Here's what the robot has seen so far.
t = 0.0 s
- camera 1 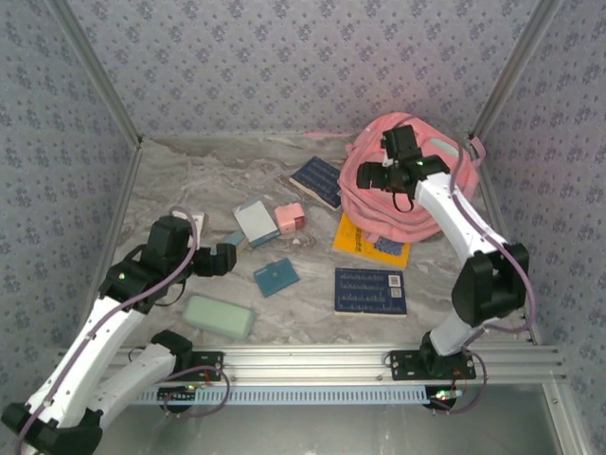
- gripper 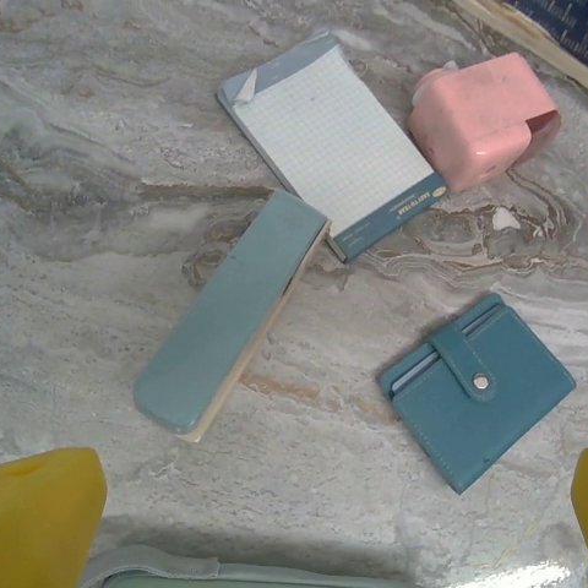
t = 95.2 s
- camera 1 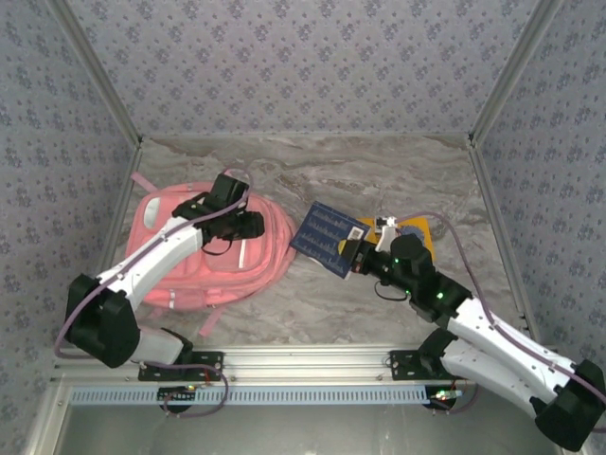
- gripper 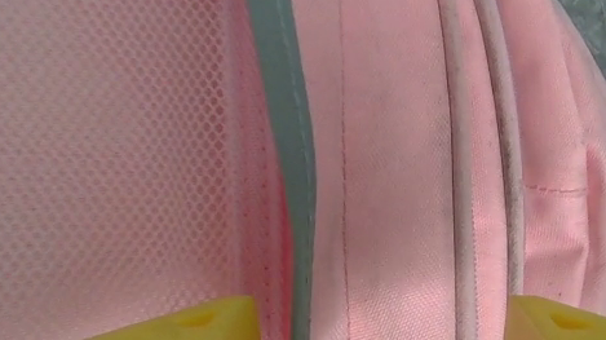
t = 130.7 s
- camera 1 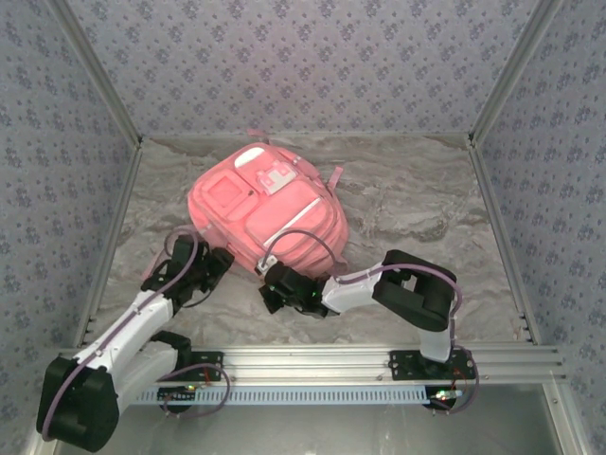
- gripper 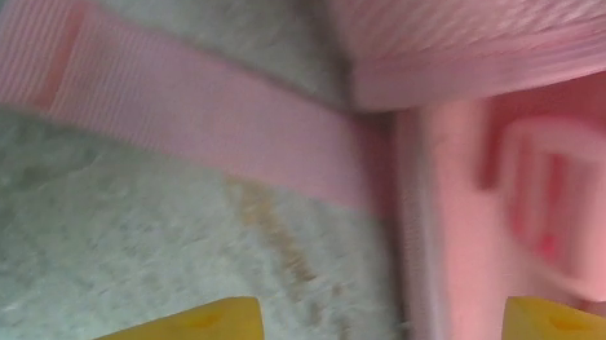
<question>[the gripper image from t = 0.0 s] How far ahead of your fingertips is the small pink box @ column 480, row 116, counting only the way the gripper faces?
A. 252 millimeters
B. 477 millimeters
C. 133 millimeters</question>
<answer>A</answer>
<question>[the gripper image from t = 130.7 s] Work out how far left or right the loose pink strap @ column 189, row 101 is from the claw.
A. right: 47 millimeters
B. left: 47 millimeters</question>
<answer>B</answer>
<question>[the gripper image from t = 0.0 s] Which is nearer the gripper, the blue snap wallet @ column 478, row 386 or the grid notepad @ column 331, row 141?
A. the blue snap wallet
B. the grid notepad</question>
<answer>A</answer>
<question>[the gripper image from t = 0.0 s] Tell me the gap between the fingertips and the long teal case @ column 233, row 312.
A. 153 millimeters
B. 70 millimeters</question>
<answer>A</answer>
